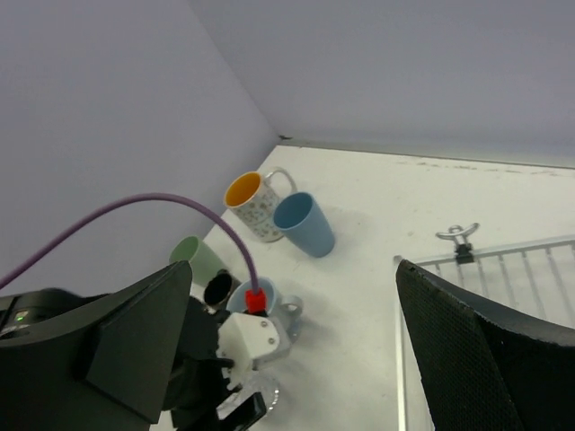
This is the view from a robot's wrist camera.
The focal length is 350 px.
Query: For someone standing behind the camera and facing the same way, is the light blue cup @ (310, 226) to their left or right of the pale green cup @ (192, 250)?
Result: right
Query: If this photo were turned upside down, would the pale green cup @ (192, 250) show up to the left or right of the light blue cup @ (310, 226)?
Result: right
